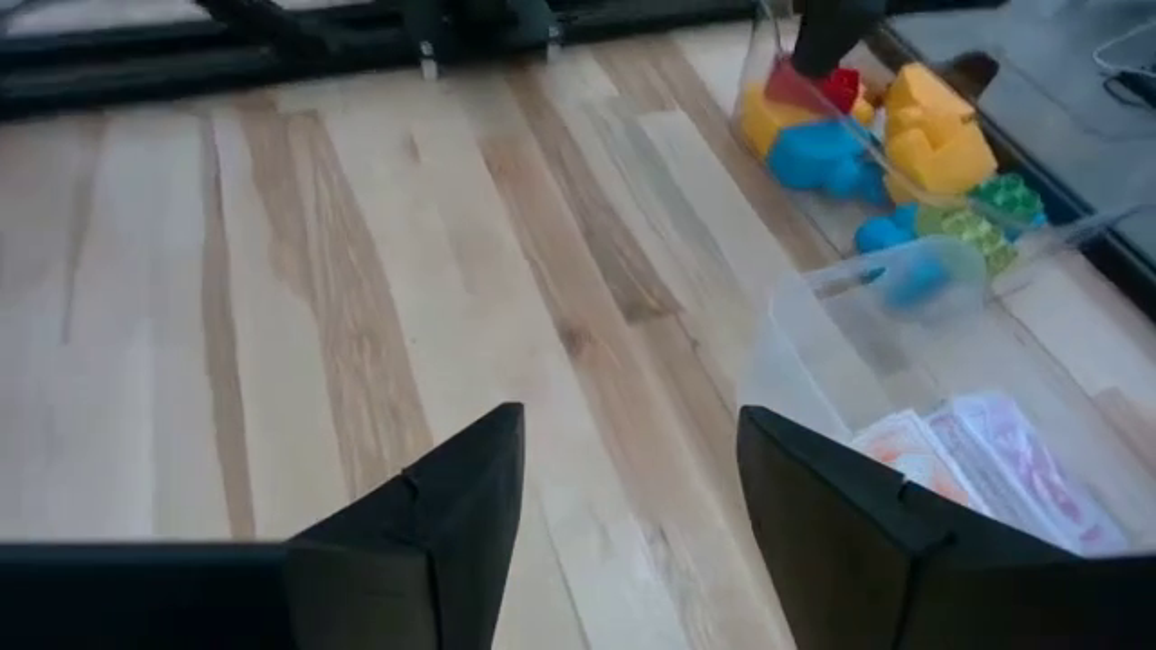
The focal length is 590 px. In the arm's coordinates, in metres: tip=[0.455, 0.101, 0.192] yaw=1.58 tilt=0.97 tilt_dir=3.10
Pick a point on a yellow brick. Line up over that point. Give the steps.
Yellow brick: pixel (764, 116)
Where the gripper would land: (569, 612)
Offset right in the picture: about 0.144 m
Offset up in the picture: about 0.342 m
Picture right, in the arm's axes = (cos(yaw), sin(yaw)) = (cos(1.58), sin(1.58)) = (-0.009, 1.000)
Picture up, in the arm's axes = (-sin(yaw), cos(yaw)) = (-1.000, -0.009)
Move = offset right * picture right + offset up * picture up = 0.144 * (-0.009, 1.000) + 0.342 * (-1.000, -0.009) = (-0.343, 0.141) m
Target = tip + move = (0.455, 0.101) + (-0.343, 0.141) = (0.112, 0.242) m
Length of the move = sqrt((-0.343)^2 + 0.141^2) = 0.371 m
Lined up before the move (within 0.02 m)? 0.371 >= 0.02, so no
